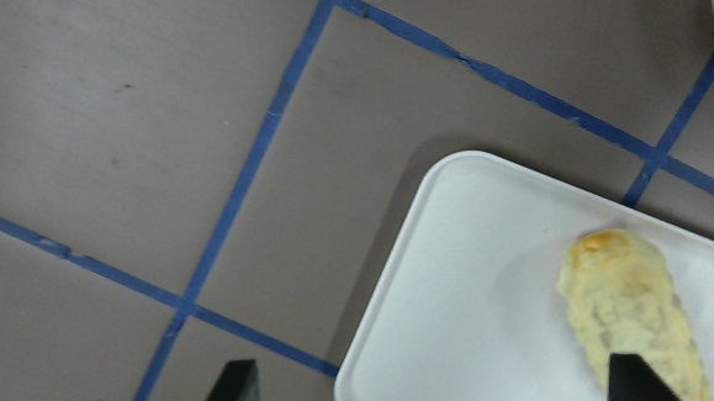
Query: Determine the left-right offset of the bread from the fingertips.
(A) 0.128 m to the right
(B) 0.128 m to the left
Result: A
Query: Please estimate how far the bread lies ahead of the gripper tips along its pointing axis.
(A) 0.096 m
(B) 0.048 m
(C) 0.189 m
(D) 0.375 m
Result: C
